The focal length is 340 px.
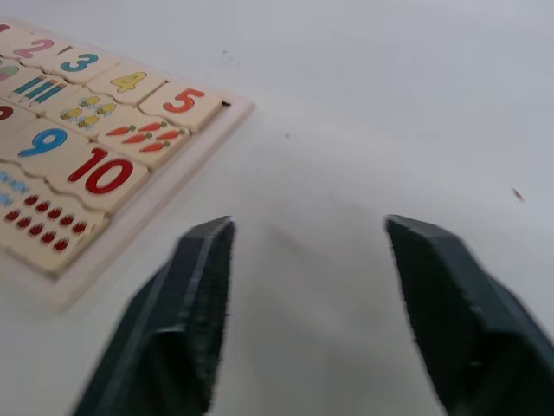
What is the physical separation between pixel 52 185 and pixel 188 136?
2.41 inches

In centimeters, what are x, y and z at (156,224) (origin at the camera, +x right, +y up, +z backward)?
(-4.8, -0.7, -13.5)

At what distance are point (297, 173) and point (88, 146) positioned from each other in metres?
0.096

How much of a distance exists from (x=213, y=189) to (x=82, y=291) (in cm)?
6.2

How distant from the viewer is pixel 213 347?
2.97 inches

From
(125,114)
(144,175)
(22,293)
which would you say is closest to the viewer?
(22,293)

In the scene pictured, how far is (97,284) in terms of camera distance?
118 mm

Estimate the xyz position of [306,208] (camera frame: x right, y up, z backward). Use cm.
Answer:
(1.2, 0.0, -14.0)

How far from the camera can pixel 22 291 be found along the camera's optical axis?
4.54 inches

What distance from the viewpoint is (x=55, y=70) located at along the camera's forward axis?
0.633 ft

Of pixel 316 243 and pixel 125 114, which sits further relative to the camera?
pixel 125 114

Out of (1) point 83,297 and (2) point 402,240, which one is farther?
(1) point 83,297

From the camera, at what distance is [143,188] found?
14.3 cm

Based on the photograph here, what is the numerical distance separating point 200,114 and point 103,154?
0.168 ft

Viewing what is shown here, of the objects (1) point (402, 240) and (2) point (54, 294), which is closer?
(1) point (402, 240)

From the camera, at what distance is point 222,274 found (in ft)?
0.299

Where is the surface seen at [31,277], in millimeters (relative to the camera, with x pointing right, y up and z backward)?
(-86, -25, -118)

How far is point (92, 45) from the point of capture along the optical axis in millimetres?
219

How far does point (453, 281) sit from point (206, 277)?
5.0 cm

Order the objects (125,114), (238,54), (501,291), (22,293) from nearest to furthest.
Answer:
(501,291)
(22,293)
(125,114)
(238,54)

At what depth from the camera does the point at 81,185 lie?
140mm

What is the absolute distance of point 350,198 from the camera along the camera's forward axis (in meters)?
0.143
